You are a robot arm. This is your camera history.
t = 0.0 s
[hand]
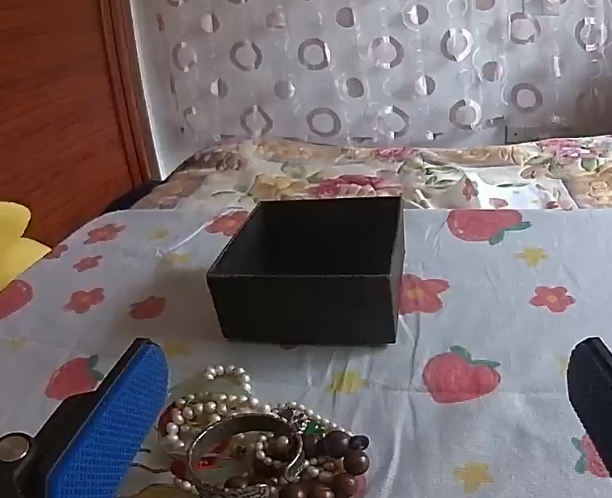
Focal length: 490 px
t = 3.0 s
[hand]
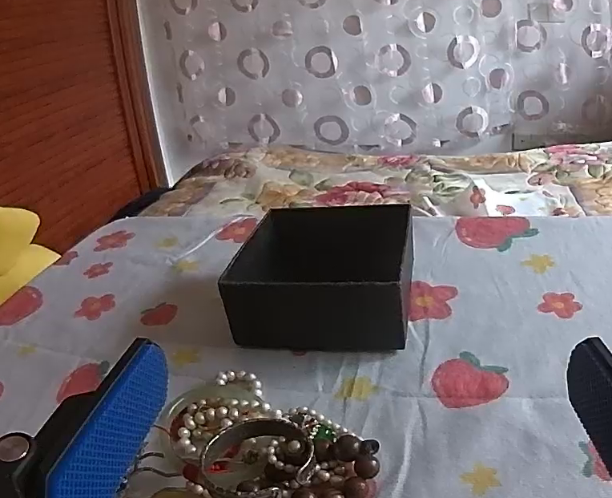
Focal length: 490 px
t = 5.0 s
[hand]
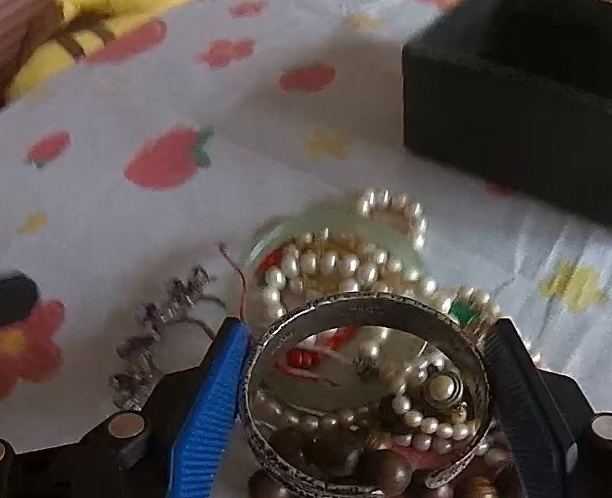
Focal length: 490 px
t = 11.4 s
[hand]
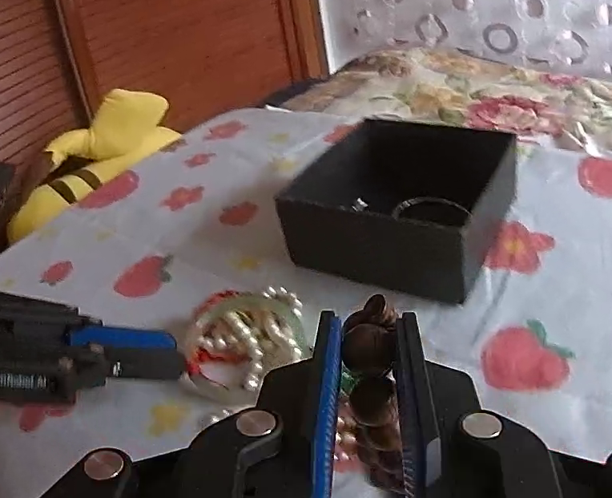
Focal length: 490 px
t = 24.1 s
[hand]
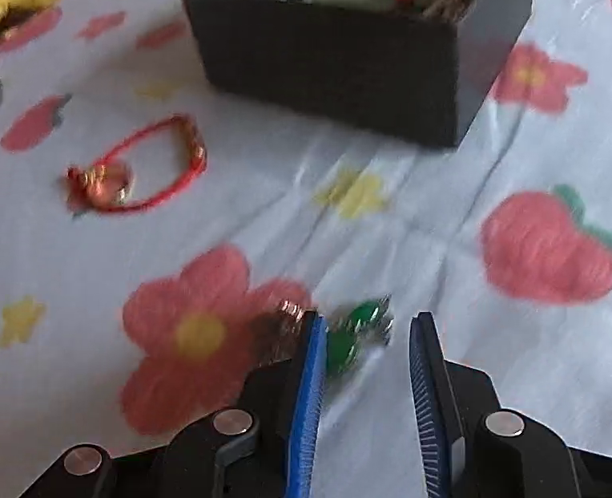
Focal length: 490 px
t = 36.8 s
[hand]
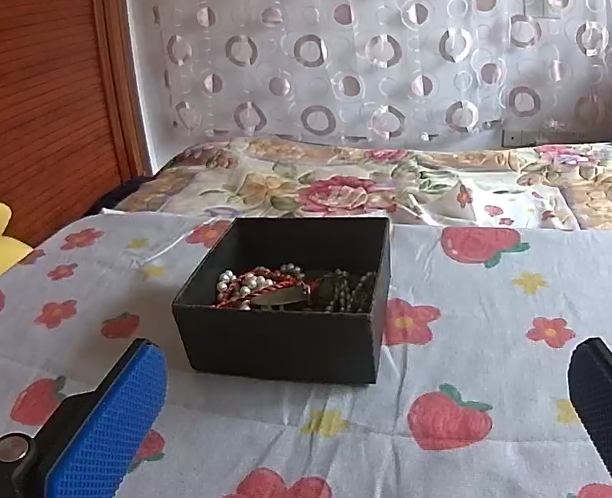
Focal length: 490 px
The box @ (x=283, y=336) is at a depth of 1 foot.
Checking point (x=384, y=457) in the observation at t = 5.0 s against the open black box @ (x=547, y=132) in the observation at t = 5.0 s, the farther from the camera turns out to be the open black box @ (x=547, y=132) in the observation at t = 5.0 s.
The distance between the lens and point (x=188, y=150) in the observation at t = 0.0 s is 8 feet.
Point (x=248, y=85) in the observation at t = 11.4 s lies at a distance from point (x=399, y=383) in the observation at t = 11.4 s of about 4 feet.
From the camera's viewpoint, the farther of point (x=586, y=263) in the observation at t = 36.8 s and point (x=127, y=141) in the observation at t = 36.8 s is point (x=127, y=141) in the observation at t = 36.8 s.
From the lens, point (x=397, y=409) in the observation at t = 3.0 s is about 1 foot away.
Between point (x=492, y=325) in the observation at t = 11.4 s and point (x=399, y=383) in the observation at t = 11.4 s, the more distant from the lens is point (x=492, y=325) in the observation at t = 11.4 s.
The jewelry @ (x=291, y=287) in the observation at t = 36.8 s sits 1 foot from the camera.
